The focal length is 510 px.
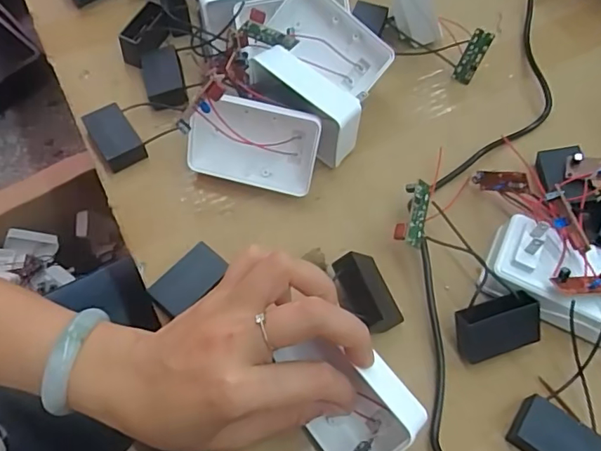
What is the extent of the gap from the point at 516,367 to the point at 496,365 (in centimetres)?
1.3

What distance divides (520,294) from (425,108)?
0.625ft

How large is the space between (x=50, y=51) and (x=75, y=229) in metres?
0.651

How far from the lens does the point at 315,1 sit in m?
0.388

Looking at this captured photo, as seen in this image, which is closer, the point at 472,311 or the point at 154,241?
the point at 472,311

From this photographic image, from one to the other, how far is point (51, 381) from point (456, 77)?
37.2 centimetres

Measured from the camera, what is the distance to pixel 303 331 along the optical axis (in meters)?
0.238

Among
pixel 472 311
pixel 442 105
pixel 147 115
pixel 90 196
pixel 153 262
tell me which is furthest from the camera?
pixel 90 196

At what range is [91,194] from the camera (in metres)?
1.006

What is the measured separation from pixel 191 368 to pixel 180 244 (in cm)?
13.1

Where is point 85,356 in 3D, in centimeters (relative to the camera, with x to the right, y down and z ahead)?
(-11.5, 7.0, 27.5)

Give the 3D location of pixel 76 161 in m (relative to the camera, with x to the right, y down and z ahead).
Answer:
(-0.456, -0.129, 1.043)

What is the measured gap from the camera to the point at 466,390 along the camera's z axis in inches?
12.36

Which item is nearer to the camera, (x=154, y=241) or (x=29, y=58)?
(x=154, y=241)

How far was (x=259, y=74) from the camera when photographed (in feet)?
1.251

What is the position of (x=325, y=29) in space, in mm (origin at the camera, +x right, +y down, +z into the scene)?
(19, -152, 399)

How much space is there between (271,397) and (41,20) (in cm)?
40.6

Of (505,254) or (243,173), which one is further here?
(243,173)

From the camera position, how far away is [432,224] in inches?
14.12

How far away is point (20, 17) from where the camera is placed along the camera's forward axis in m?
1.436

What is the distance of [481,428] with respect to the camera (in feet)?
0.997

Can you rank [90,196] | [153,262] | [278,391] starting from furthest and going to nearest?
1. [90,196]
2. [153,262]
3. [278,391]

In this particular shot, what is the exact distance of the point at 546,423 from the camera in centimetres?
28.8
